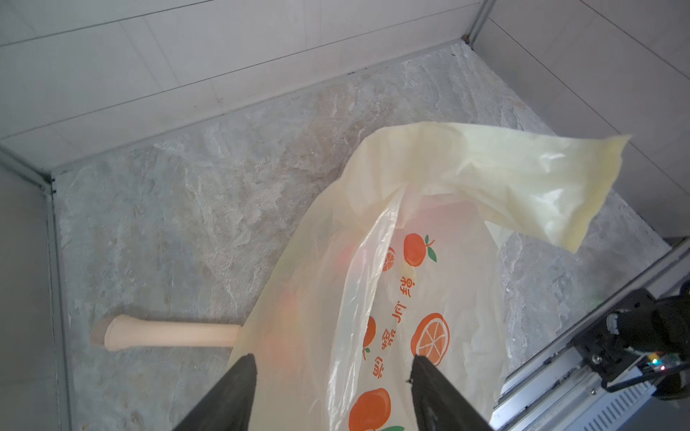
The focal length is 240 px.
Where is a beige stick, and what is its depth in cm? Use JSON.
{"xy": [168, 336], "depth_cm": 37.5}
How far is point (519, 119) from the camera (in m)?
0.613
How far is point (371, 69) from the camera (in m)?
0.636
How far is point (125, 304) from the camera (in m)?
0.391
